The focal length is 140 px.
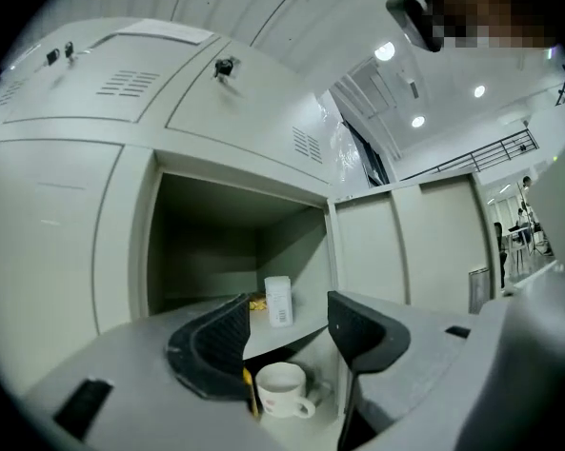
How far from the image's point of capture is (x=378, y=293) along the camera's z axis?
17.8 cm

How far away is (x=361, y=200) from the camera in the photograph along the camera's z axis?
21.8cm

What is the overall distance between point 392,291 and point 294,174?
0.223 meters

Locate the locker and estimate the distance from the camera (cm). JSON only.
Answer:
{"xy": [294, 249], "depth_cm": 36.6}

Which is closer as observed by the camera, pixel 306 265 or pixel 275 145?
pixel 275 145

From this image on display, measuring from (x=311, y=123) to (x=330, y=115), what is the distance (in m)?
0.469

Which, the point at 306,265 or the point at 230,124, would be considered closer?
the point at 230,124

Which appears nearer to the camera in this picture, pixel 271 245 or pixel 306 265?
pixel 306 265

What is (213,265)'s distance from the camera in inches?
17.84

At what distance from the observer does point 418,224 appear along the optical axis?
0.157 meters

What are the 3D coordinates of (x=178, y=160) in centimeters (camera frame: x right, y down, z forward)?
(-10.3, -6.4, 11.8)

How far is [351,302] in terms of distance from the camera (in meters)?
0.069

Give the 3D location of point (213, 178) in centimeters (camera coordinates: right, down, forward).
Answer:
(-7.8, -5.3, 15.0)

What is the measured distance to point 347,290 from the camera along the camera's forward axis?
20.6 centimetres

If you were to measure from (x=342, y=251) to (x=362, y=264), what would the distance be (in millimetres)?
38

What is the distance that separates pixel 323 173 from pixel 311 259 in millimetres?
184

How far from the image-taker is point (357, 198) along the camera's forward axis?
0.728 ft

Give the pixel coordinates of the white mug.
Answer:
[282,389]

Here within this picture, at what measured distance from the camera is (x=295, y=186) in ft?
0.648
